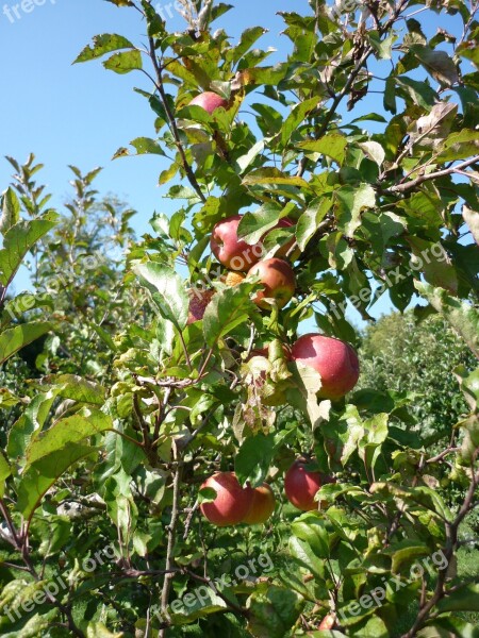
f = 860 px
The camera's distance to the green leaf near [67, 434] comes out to 78.1 cm.
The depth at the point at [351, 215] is 86.9 cm.
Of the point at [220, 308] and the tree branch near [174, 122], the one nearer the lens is the point at [220, 308].
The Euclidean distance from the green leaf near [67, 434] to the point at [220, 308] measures 18.4 cm.
